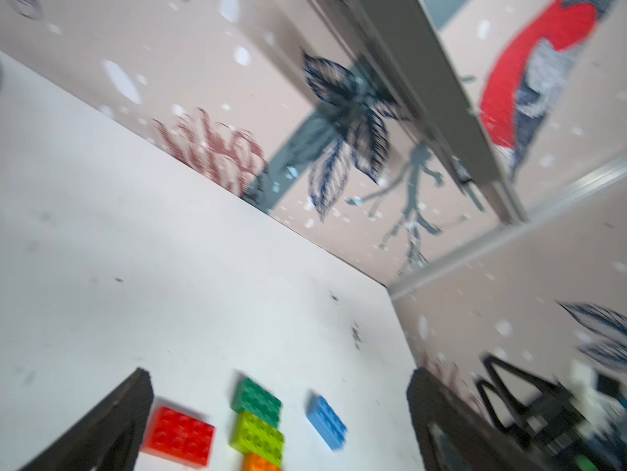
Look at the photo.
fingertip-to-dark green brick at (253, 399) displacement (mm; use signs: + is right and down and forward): (-31, 230, 138)
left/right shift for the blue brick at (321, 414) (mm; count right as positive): 62
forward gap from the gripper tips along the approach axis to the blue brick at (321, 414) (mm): 168
